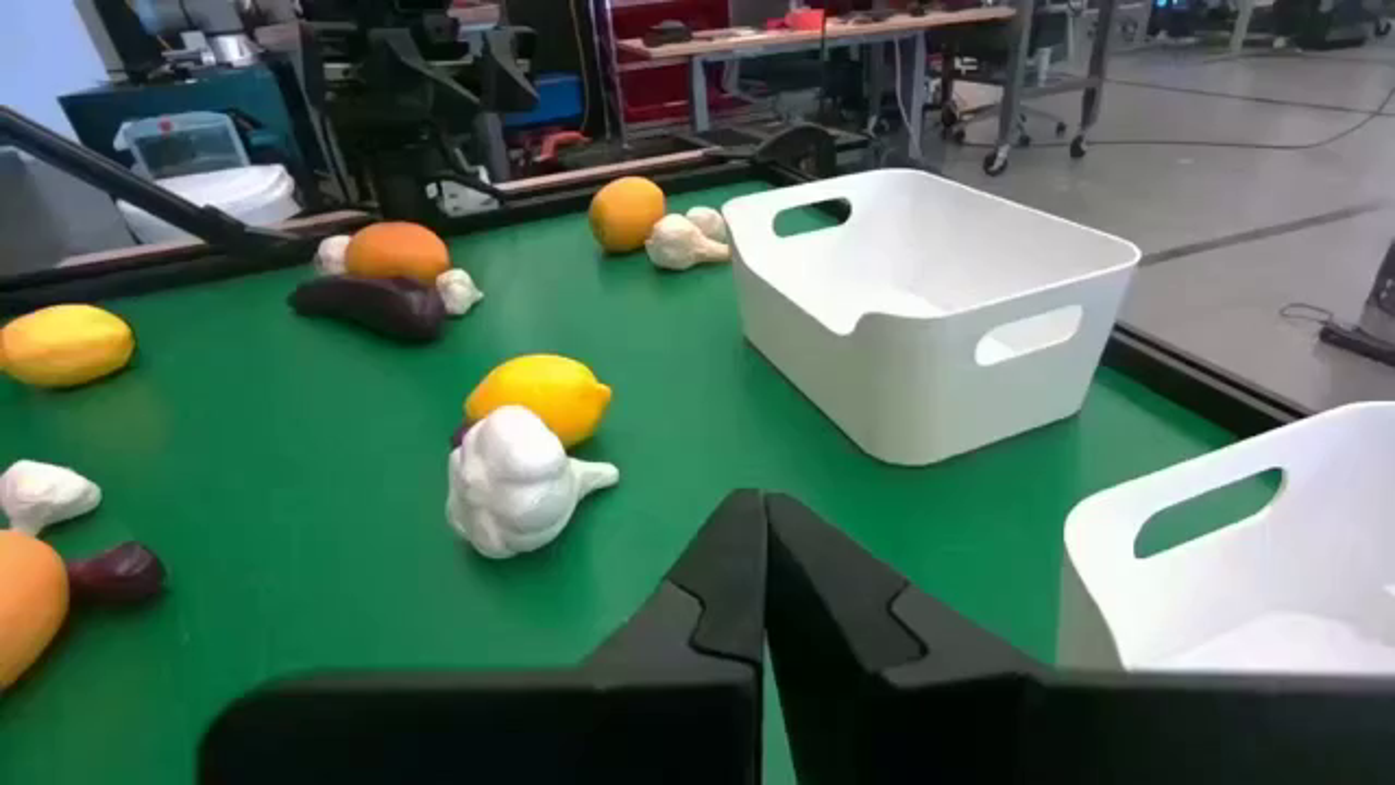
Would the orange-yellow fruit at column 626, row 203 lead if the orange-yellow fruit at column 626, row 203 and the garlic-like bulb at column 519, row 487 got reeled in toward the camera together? no
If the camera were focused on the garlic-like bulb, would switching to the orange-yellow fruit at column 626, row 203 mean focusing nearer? no
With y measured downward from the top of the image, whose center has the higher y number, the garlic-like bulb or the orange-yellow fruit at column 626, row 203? the garlic-like bulb
